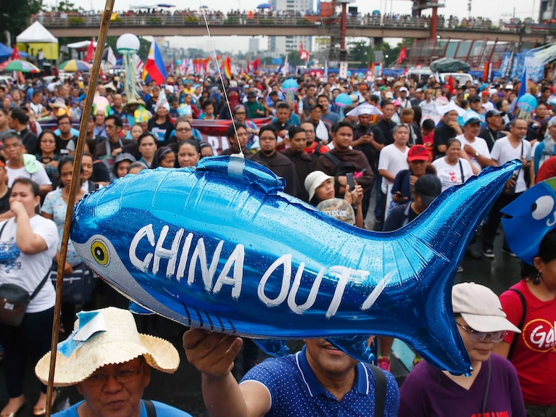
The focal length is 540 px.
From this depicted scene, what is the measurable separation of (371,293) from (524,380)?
6.17ft

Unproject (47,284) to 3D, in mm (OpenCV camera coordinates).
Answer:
(-1471, 486, 3460)

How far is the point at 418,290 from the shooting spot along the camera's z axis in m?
1.20

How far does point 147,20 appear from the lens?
3700 centimetres

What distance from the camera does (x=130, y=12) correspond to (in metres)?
37.0

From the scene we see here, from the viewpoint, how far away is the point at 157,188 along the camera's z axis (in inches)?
48.4

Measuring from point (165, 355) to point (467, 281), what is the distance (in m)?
4.37

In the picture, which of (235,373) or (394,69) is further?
(394,69)

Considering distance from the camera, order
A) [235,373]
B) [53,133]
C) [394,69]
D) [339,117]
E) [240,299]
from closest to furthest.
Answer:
[240,299]
[235,373]
[53,133]
[339,117]
[394,69]

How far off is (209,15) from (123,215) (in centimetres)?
5310

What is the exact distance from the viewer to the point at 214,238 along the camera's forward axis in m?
1.17

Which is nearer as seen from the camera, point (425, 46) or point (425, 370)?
point (425, 370)

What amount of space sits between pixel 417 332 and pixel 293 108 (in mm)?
9095

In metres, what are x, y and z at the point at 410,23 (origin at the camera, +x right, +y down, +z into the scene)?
(13.53, -18.85, 55.17)

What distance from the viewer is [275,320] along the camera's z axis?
119 cm

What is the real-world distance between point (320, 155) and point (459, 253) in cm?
431

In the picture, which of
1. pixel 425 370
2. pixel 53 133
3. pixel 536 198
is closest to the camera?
pixel 425 370

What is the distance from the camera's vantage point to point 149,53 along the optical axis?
35.7 ft

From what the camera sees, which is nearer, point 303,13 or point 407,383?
point 407,383

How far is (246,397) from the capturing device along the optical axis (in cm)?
166

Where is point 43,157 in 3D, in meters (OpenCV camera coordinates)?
(-2.49, -0.55, 5.77)

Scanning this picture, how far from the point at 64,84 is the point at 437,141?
11.9 meters

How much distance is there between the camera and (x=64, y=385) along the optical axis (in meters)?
1.80
